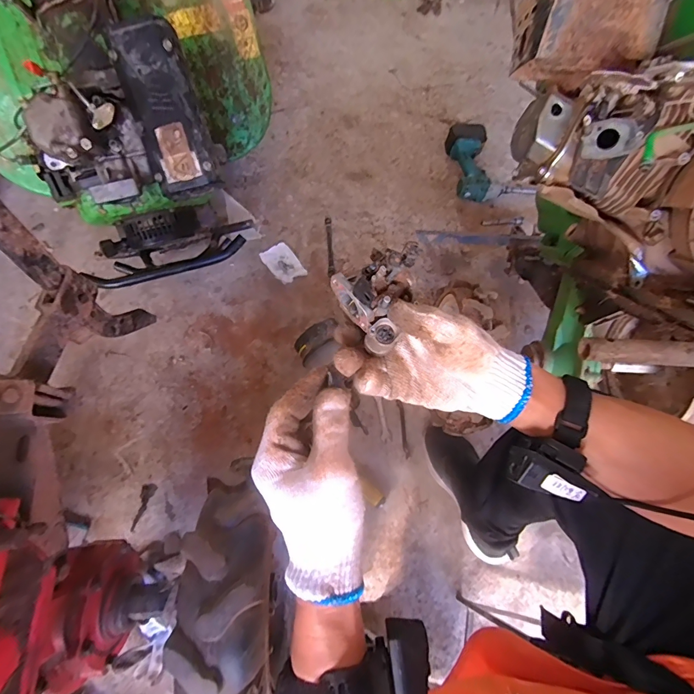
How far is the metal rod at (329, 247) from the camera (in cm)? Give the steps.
Edge pixels: (328, 217), (332, 276)
True size ≈ 16.7 cm
Apparent size = sqrt((332 - 328)^2 + (276 - 217)^2) = 59 px
Focal length ≈ 380 px
Distance = focal length * true size / apparent size = 380 * 16.7 / 59 = 107.6 cm
